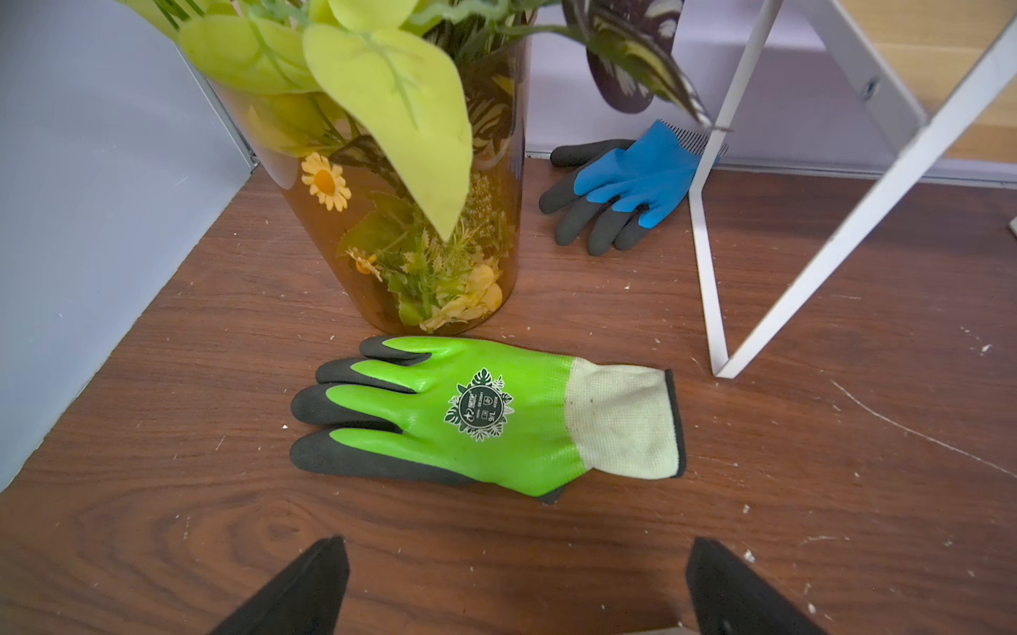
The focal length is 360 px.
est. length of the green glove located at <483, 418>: 23.8 cm
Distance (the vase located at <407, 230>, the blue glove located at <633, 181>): 23.1 cm
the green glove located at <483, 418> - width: 8.6 cm
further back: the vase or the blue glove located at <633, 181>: The blue glove
